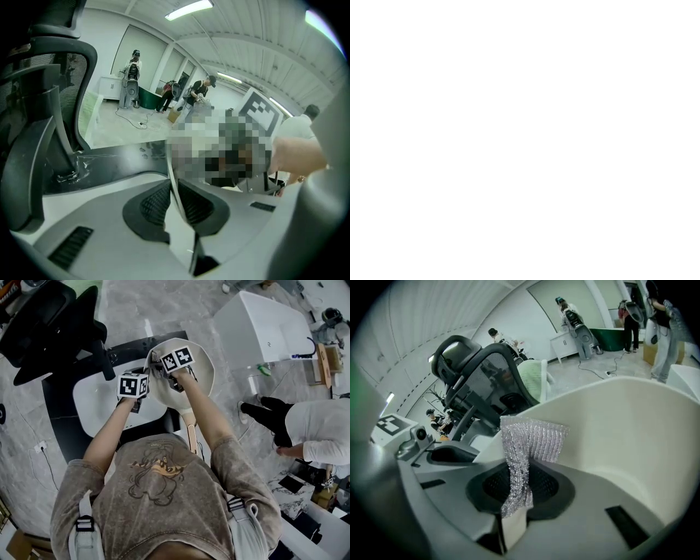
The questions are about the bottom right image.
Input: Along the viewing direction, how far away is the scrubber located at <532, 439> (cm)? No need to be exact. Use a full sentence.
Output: From the lens, the scrubber located at <532, 439> is about 10 centimetres away.
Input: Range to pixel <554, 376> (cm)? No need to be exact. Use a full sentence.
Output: Relative to the camera, pixel <554, 376> sits at a depth of 181 centimetres.
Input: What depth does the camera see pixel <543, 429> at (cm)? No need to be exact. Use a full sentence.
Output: Pixel <543, 429> lies at roughly 10 centimetres from the camera.
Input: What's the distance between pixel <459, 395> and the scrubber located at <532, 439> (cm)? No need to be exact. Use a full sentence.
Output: As the crow flies, pixel <459, 395> to the scrubber located at <532, 439> is 22 centimetres.
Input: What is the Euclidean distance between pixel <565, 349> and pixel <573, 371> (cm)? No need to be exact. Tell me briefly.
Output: Straight-line distance, pixel <565, 349> to pixel <573, 371>: 82 centimetres.
